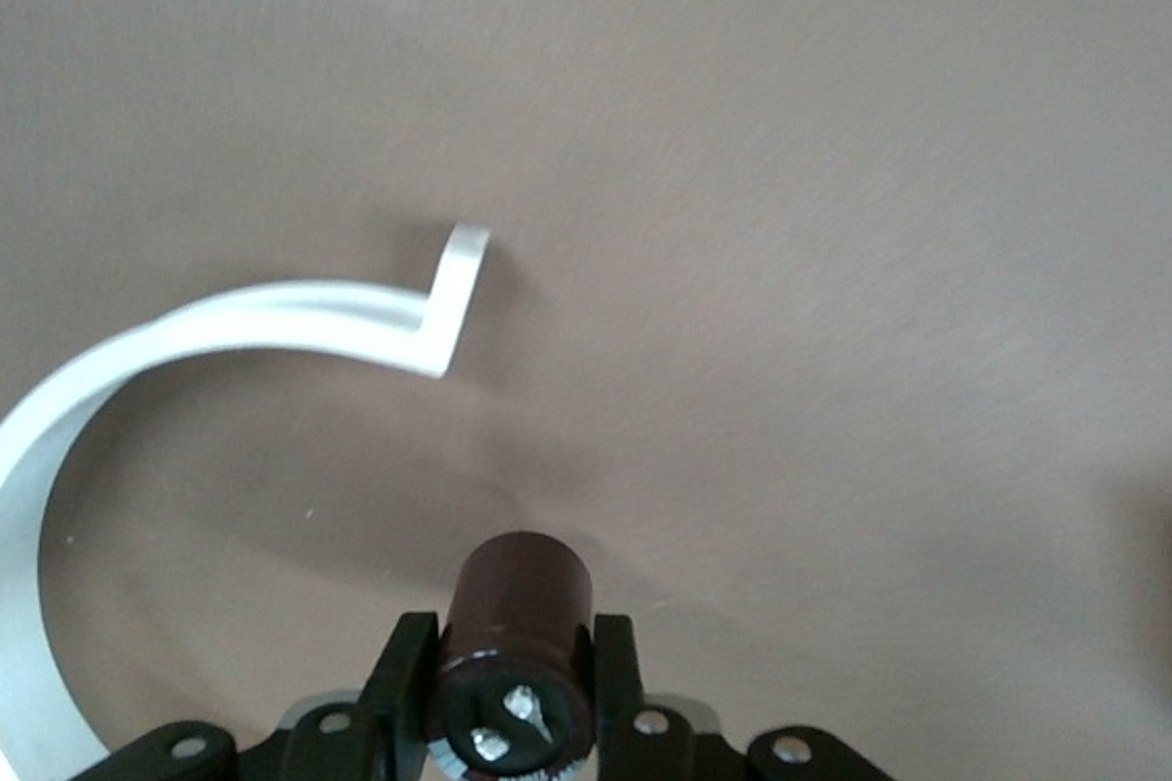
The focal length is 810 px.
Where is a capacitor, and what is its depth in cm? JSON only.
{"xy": [512, 690], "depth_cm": 12.9}
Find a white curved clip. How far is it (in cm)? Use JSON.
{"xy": [28, 732], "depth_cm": 18.4}
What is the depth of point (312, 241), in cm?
17.3
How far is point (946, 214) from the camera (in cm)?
17.4
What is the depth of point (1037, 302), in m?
0.179
